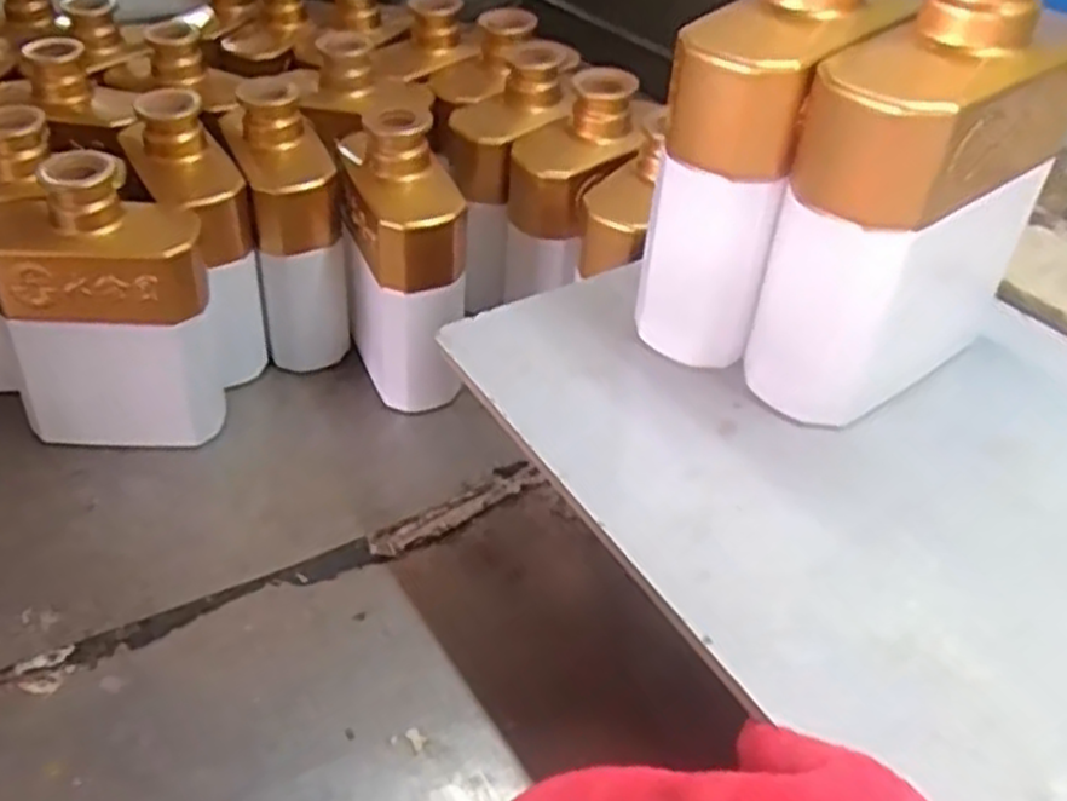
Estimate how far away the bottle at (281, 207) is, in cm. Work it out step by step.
Edge pixels: (260, 78), (326, 369)
Actual size ≈ 18.8 cm
Size in the image = √((326 − 260)² + (369 − 78)²) = 298 px
Focal length ≈ 930 px
Distance = focal length × actual size / size in the image = 930 × 18.8 / 298 = 58.7 cm
